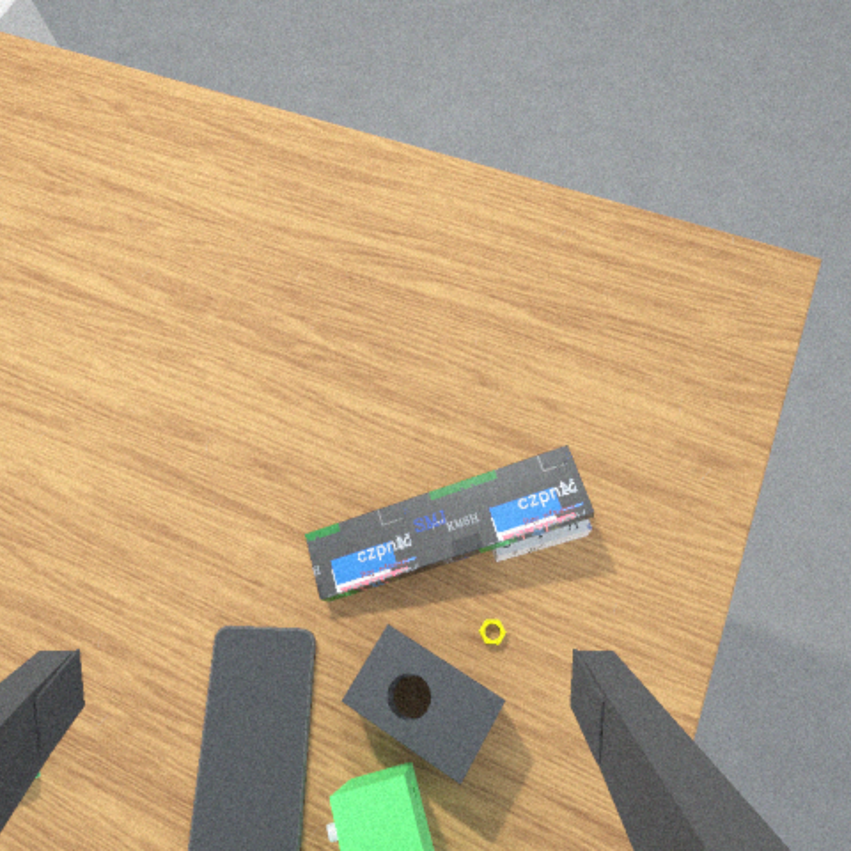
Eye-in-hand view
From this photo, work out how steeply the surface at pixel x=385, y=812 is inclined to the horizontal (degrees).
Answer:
approximately 0°
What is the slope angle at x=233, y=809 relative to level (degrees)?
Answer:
approximately 0°
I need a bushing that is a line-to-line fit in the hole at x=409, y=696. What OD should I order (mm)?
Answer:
approximately 27 mm
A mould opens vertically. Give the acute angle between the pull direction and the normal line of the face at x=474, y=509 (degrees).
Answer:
approximately 10°
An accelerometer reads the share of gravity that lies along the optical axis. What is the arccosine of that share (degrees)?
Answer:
approximately 21°
